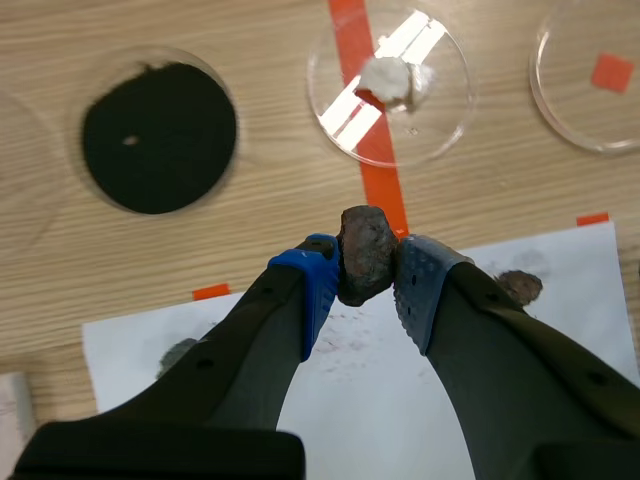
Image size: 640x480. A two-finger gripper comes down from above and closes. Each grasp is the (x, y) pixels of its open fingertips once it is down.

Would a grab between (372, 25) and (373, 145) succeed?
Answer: Yes

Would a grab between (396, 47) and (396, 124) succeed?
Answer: Yes

